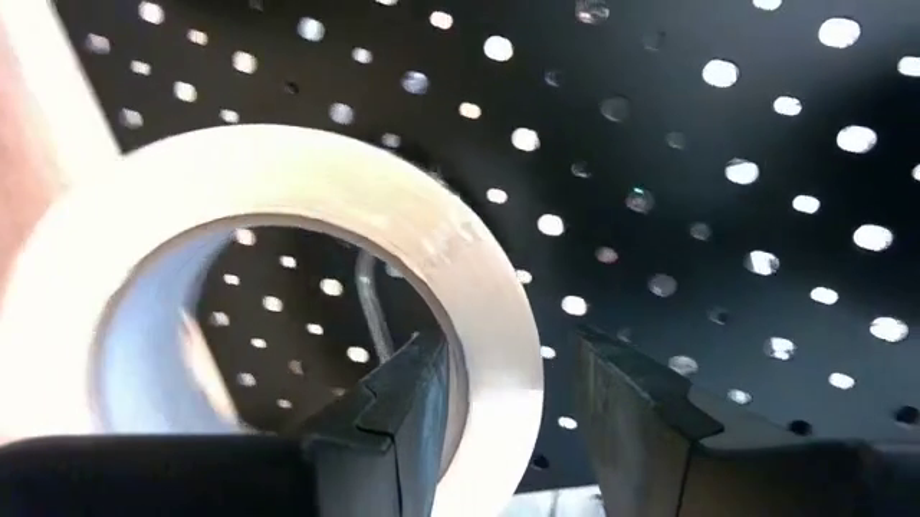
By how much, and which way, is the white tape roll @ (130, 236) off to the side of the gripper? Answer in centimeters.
7.4 centimeters left, roughly.
